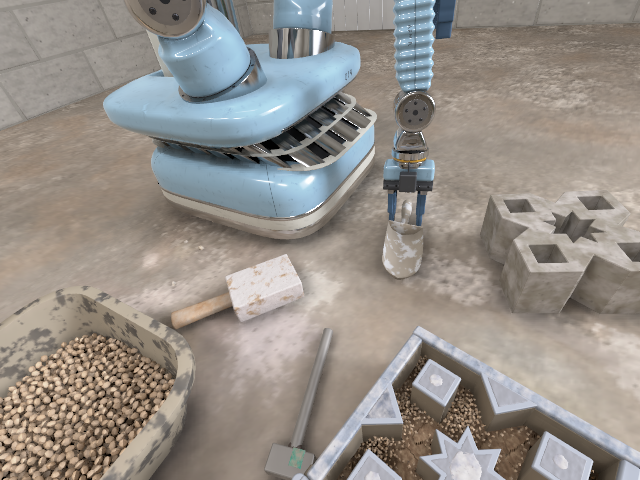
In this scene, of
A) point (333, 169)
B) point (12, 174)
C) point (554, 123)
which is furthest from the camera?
point (12, 174)

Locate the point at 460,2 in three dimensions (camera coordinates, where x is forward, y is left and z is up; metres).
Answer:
(2.078, -0.880, 1.488)

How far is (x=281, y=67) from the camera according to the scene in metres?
0.713

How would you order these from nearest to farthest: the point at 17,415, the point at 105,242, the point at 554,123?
1. the point at 17,415
2. the point at 105,242
3. the point at 554,123

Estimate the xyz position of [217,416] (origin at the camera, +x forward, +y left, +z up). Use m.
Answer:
(0.477, 0.147, -0.254)

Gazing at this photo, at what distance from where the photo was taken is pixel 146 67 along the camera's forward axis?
2.186 m

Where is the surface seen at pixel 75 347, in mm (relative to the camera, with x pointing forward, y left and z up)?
(553, 407, -179)

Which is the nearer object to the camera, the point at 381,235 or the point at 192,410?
the point at 192,410

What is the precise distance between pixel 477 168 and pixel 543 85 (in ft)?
2.298

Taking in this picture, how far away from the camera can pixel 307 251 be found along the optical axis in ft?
2.357

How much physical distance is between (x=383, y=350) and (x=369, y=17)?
8.469 ft

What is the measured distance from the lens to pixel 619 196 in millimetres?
734

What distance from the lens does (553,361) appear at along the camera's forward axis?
1.574ft

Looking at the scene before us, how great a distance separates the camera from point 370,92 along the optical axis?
1437 mm

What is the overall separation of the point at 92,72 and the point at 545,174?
2327 millimetres

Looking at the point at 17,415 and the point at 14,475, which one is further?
the point at 17,415

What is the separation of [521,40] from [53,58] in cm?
249.4

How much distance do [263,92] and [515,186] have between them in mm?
630

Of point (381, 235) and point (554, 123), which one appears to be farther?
point (554, 123)

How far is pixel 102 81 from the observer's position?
198.2cm

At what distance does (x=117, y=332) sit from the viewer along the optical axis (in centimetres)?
54.2

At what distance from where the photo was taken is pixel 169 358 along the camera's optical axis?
1.557 feet

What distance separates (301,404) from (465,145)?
34.05 inches
